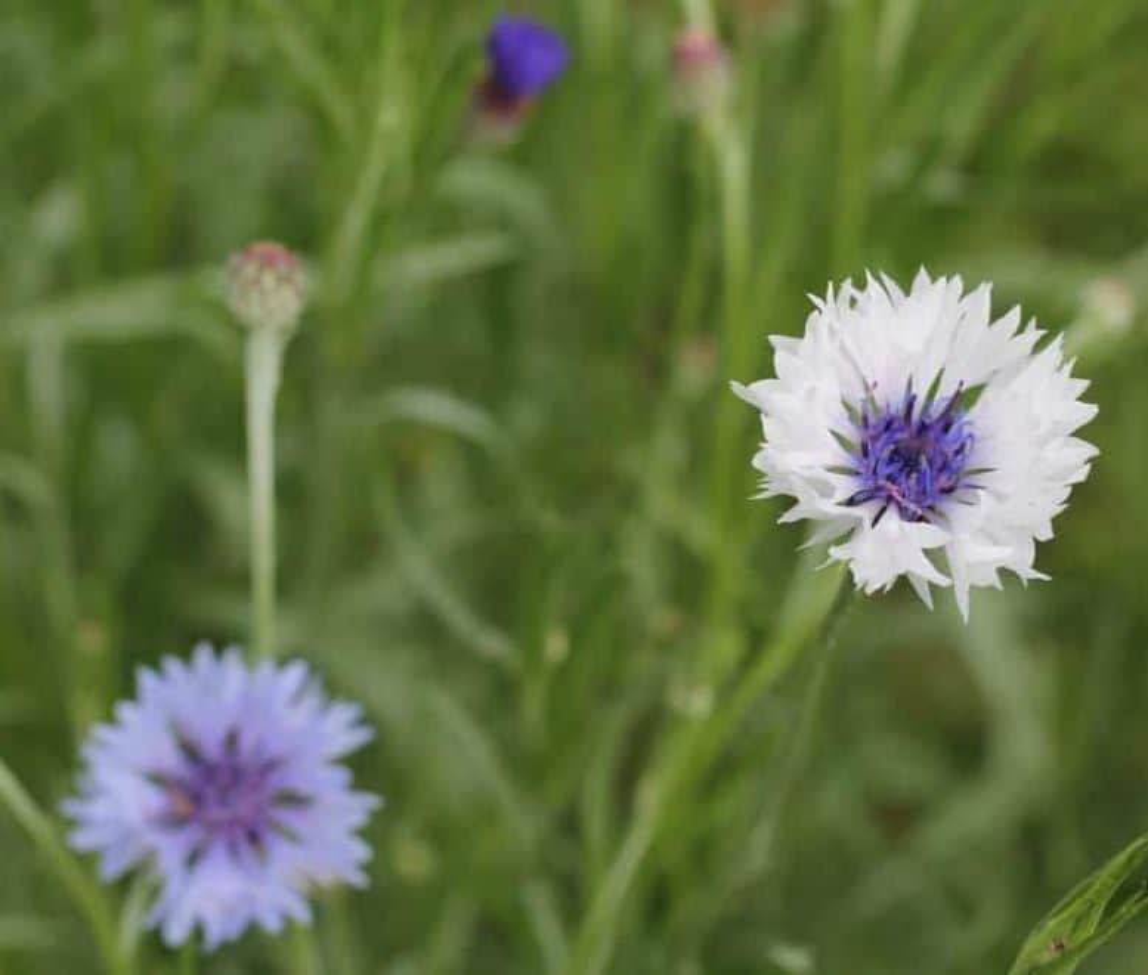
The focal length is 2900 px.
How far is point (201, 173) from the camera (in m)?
0.523
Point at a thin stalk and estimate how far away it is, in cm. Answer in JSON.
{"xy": [729, 404], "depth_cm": 45.1}
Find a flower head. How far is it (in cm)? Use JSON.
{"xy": [921, 433], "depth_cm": 32.5}
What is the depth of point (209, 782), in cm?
37.1
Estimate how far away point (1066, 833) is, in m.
0.513
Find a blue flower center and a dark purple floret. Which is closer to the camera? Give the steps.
Blue flower center: at (226, 794), depth ≈ 37.0 cm
Dark purple floret: at (912, 455), depth ≈ 32.4 cm
Depths: 32.4 < 37.0
Closer: dark purple floret
